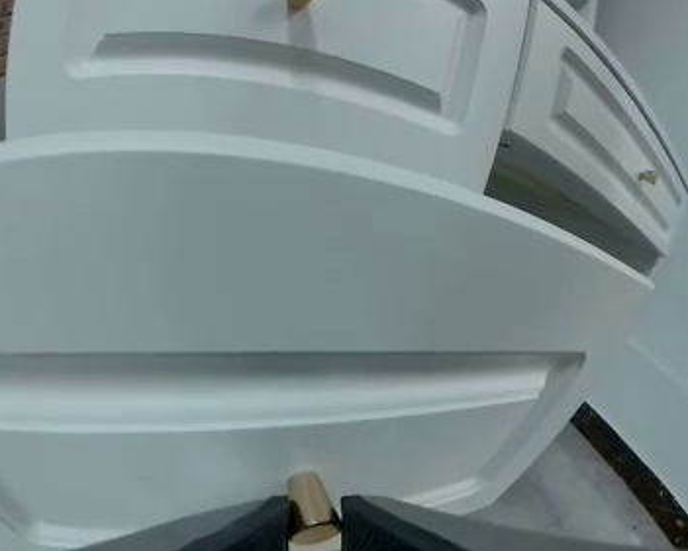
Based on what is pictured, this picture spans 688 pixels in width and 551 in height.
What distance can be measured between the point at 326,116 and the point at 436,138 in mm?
93

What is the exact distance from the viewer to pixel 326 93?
0.210 metres

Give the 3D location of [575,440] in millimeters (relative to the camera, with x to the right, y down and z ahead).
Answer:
(799, 495, 767)

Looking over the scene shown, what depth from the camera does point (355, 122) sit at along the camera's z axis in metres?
0.224

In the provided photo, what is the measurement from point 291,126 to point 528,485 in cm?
88.4

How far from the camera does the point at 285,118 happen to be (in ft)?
0.678

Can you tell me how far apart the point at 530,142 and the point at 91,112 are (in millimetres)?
367

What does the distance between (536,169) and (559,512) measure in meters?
0.801

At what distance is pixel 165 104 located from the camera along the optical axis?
17.6 centimetres

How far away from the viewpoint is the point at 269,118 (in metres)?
0.203

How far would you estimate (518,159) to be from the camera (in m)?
0.340

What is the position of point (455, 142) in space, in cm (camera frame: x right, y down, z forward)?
(9.6, -11.7, 25.4)

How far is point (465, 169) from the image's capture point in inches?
10.49

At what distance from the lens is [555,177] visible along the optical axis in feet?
1.182

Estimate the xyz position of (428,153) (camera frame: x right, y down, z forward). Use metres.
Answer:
(0.070, -0.103, 0.251)

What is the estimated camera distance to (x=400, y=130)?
0.237 metres

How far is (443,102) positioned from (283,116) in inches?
5.13

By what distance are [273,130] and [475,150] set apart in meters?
0.173
